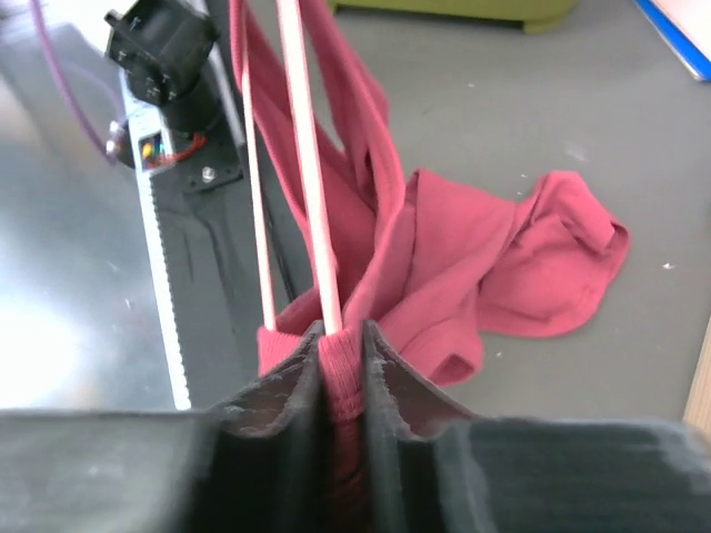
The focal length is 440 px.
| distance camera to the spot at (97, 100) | 54.3 centimetres |
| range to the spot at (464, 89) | 49.2 centimetres |
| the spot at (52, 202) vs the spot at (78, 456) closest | The spot at (78, 456) |
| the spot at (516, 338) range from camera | 38.9 centimetres |
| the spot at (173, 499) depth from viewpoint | 3.0 centimetres |
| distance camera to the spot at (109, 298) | 44.2 centimetres |
